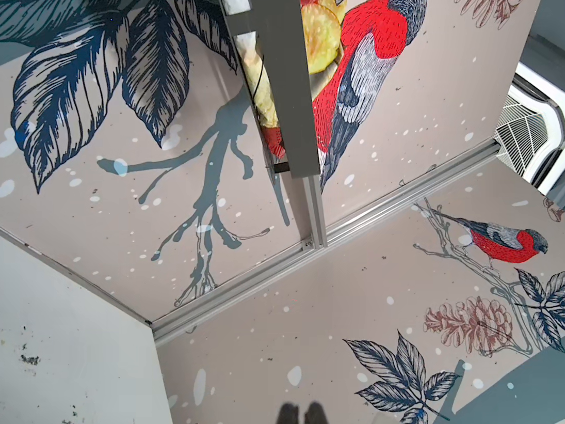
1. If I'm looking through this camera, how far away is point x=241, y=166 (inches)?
~23.8 inches
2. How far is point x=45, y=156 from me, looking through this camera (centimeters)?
~44.8 centimeters
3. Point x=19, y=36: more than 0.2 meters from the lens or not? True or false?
true
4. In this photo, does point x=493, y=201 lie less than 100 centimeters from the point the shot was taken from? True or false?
true
